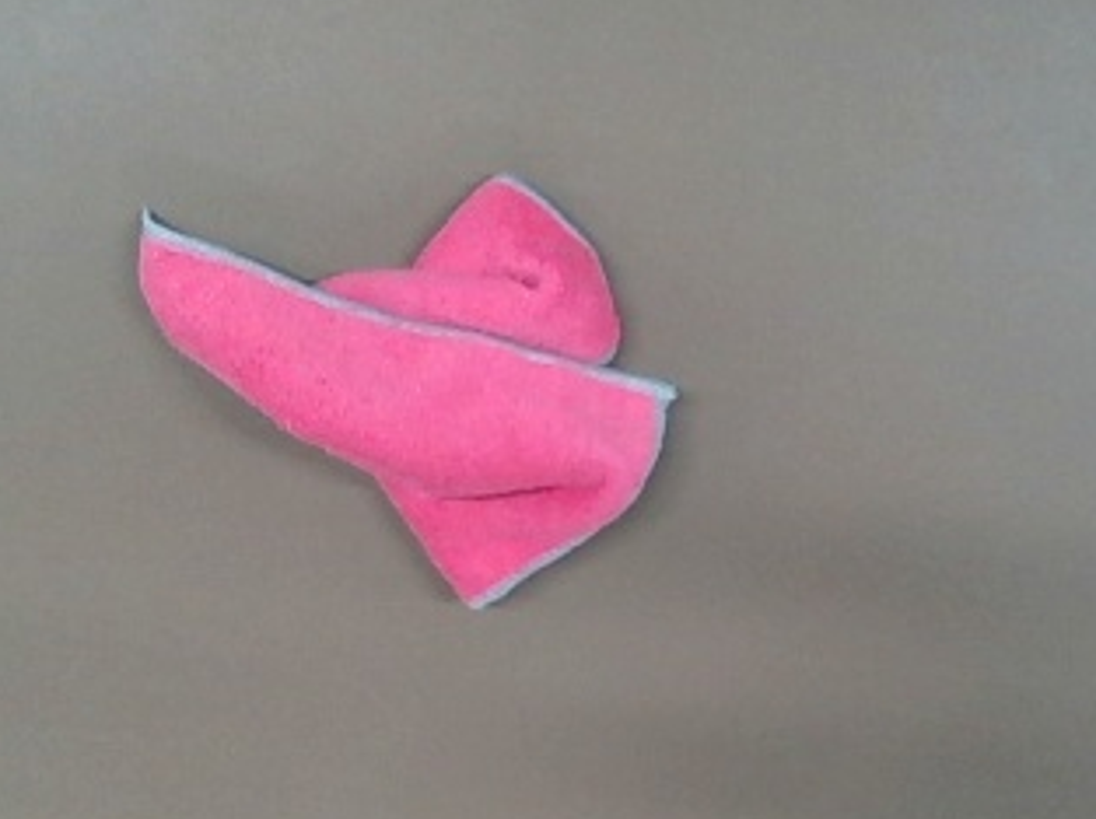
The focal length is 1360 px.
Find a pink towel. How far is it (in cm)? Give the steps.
Position in the image: (453, 376)
Endpoints: (316, 442), (532, 193)
Size in pixels = sqrt((532 - 316)**2 + (442 - 193)**2) = 330 px
Physical size ~ 12.7 cm
Depth = focal length * physical size / size in pixels = 1360 * 12.7 / 330 = 52.3 cm
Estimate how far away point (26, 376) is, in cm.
54.2
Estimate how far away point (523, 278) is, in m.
0.523
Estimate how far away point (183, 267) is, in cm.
51.6
